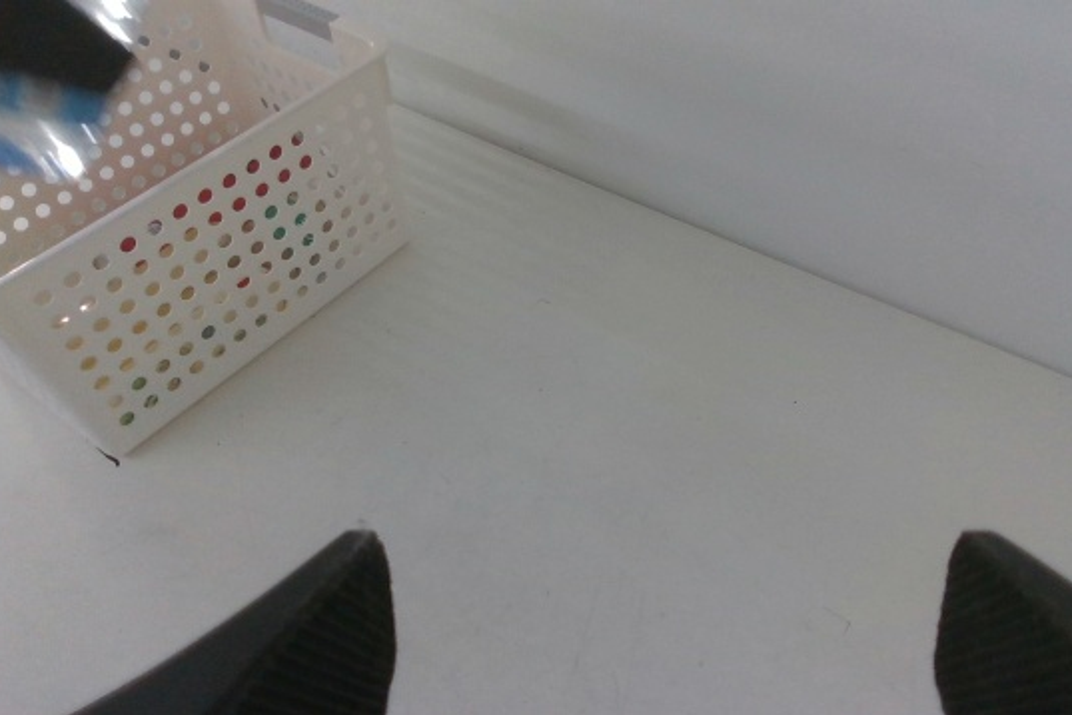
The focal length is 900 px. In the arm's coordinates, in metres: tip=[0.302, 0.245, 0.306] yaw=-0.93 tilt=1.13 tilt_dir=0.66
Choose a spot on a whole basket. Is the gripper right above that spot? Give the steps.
Whole basket: pixel (158, 266)
Where the gripper would land: below the image
Error right in the image: about -0.252 m
Error up in the image: about 0.301 m
Image right, in the arm's axes = (cos(yaw), sin(yaw)) = (cos(-0.93), sin(-0.93)) = (0.598, -0.802)
Image up, in the arm's axes = (-sin(yaw), cos(yaw)) = (0.802, 0.598)
Move = error right * image right + error up * image up = -0.252 * (0.598, -0.802) + 0.301 * (0.802, 0.598) = (0.091, 0.382) m
New position = tip + move = (0.302, 0.245) + (0.091, 0.382) = (0.393, 0.627) m
Length of the move = sqrt(0.091^2 + 0.382^2) = 0.393 m
Lined up (within 0.02 m)? 0.393 >= 0.02, so no
